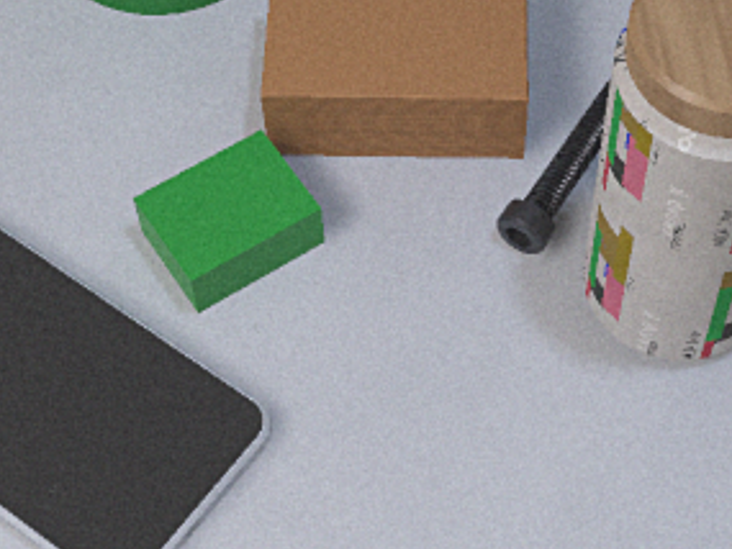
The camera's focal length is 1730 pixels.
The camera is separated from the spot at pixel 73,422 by 54.7 centimetres.
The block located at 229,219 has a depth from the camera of 56.7 centimetres.
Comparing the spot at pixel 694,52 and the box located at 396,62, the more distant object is the box located at 396,62.
